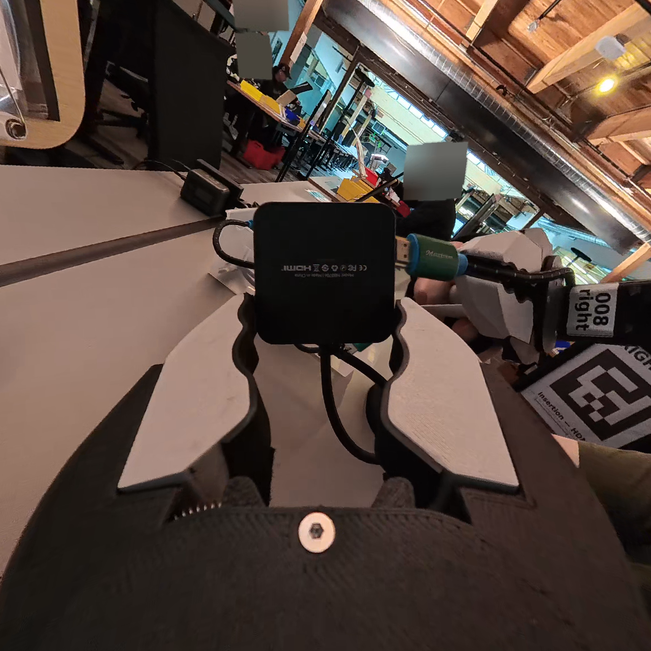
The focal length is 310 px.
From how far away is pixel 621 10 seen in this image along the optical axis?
3.088 meters

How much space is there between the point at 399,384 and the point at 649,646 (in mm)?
55

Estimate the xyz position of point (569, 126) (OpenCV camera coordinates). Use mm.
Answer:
(3793, -3099, 4692)

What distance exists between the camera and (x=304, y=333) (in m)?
0.136

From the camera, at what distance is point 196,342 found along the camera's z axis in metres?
0.099

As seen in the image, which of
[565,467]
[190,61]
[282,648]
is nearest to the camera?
[282,648]

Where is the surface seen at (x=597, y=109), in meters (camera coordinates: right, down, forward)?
(4.069, -3.231, 4.508)

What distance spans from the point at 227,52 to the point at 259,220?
1.214m

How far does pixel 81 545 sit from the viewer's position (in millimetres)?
53

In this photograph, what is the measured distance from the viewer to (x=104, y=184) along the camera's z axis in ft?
1.573

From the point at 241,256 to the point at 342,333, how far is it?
1.113ft

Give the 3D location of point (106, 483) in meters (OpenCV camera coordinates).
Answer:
(-0.044, 0.031, 0.062)

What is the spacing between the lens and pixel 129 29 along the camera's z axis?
201.0 centimetres

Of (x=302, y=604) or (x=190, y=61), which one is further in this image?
(x=190, y=61)

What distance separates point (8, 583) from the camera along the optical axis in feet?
0.160

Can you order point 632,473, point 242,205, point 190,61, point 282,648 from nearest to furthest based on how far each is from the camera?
point 282,648
point 632,473
point 242,205
point 190,61

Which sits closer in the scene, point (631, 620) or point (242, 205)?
point (631, 620)

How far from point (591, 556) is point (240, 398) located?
7.4 cm

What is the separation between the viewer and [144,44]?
215.2 centimetres

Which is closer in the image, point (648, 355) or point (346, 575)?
point (346, 575)

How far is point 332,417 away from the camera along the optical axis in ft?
0.521

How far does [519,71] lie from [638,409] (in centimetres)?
624.0

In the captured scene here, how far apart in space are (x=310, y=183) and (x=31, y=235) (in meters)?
1.675
